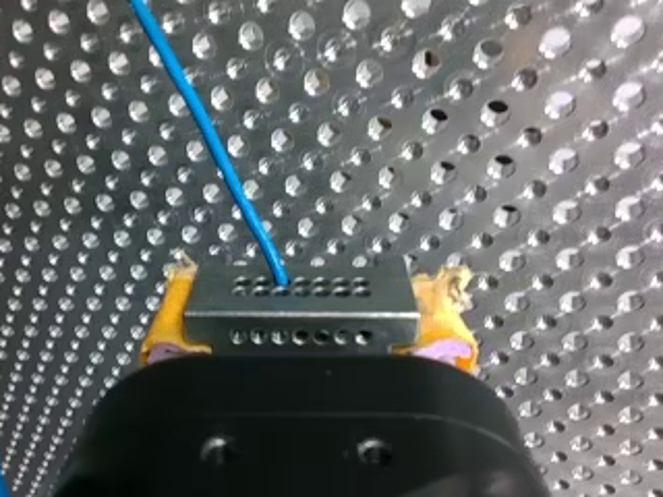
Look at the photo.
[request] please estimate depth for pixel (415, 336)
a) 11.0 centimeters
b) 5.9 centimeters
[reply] a) 11.0 centimeters
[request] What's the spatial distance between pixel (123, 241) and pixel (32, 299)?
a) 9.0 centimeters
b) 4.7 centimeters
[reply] a) 9.0 centimeters
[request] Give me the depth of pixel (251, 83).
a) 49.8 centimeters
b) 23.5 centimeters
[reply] b) 23.5 centimeters
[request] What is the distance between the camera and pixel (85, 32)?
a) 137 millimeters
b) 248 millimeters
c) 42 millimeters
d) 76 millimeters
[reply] b) 248 millimeters
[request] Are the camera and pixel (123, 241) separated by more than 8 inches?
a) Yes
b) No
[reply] a) Yes
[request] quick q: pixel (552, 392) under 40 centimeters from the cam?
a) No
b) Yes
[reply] b) Yes
